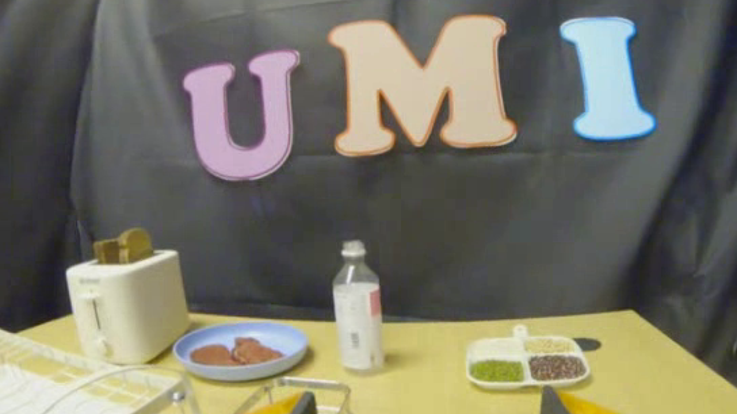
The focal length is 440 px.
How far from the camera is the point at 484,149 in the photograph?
846 millimetres

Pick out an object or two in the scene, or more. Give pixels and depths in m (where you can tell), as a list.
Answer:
- white toaster (129,305): 0.569 m
- white dish rack (18,401)
- bottle (358,307): 0.547 m
- blue plate (241,351): 0.608 m

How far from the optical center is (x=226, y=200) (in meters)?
0.955

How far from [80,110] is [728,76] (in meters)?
1.524

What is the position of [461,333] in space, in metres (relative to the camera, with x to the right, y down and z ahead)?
(0.147, 0.238, 0.685)

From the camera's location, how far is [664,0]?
0.725 metres

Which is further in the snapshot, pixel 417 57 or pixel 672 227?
pixel 417 57

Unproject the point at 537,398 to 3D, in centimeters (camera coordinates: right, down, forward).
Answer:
(18.5, 25.1, 43.3)

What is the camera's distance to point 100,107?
0.945 metres

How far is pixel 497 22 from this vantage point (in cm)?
82.7

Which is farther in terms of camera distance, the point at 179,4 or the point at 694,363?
the point at 179,4

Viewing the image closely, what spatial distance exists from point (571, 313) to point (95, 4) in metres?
1.485

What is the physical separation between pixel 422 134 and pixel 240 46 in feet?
1.582

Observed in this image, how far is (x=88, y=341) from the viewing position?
1.778 feet

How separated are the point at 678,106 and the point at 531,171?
35.1cm

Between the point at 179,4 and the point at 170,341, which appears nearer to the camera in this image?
the point at 170,341

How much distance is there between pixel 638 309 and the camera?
741 mm

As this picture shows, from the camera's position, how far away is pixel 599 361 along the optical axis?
0.498 meters
